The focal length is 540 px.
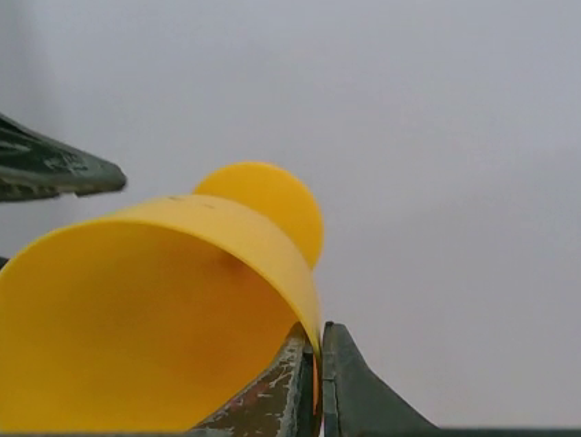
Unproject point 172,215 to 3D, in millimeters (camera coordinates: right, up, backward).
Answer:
(-28, 1, -131)

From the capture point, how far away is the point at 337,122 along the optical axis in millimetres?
582

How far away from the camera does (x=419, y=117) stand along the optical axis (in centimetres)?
55.0

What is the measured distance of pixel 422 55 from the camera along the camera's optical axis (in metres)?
0.54

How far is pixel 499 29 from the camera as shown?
1.663ft

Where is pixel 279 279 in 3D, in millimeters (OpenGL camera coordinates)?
(-2, -15, -130)

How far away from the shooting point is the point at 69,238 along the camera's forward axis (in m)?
0.14

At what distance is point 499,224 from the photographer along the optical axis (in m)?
0.54

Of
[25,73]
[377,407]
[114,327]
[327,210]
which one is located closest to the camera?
[377,407]

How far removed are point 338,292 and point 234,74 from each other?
0.27m

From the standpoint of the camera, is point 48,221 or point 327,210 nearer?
point 327,210

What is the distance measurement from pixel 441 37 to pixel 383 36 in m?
0.06

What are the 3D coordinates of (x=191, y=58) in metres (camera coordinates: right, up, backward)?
(-0.108, 0.176, -0.623)

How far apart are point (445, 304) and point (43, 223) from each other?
54.4 cm

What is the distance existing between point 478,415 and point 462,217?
235 mm

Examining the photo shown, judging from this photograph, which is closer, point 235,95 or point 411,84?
point 411,84

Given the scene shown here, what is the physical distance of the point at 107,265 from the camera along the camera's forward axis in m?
0.16

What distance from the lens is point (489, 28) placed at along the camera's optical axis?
1.671 ft

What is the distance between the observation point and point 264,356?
0.603 feet

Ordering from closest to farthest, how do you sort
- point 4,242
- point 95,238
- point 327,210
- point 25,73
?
point 95,238 < point 327,210 < point 25,73 < point 4,242

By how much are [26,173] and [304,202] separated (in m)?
0.13

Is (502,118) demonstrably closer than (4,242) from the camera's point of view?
Yes

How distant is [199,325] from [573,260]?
465 millimetres
